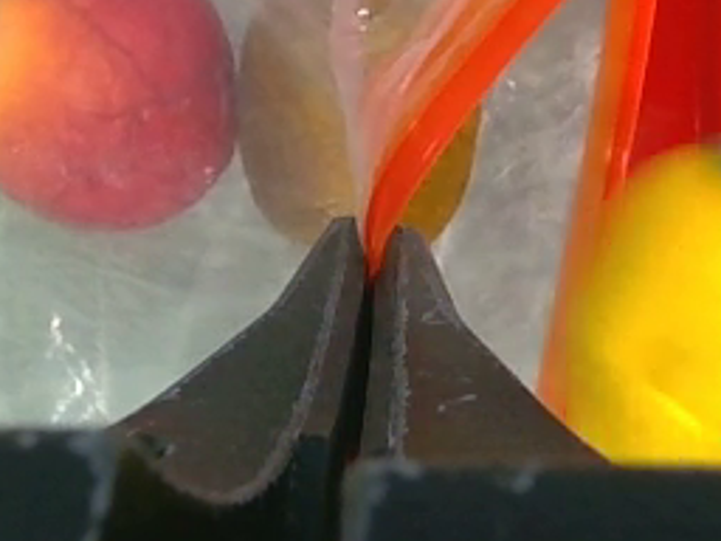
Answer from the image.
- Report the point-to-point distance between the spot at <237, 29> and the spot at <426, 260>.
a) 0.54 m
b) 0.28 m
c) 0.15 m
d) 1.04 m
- c
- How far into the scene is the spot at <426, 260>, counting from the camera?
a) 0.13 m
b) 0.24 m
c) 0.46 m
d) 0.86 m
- a
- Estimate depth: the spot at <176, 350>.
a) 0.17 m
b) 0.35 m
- b
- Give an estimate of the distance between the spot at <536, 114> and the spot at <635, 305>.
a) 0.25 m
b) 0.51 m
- a
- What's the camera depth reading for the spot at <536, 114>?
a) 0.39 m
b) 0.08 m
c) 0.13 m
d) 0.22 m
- a
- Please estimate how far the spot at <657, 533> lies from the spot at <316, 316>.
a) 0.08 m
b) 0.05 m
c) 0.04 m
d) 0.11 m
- a
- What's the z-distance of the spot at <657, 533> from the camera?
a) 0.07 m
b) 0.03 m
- b
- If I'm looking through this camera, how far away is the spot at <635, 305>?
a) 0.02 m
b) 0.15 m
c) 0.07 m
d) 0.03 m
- b
